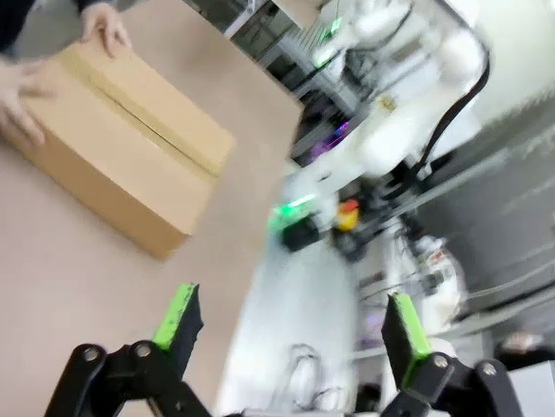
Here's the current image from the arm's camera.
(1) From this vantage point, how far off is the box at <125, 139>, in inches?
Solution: 18.9 inches.
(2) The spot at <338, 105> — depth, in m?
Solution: 1.915 meters.
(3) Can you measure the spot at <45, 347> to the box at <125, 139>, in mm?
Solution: 326 millimeters.
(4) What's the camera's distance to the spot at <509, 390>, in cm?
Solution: 7.2 centimeters.
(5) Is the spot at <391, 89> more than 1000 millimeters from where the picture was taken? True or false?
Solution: True.
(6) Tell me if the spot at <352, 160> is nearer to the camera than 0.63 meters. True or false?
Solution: False.
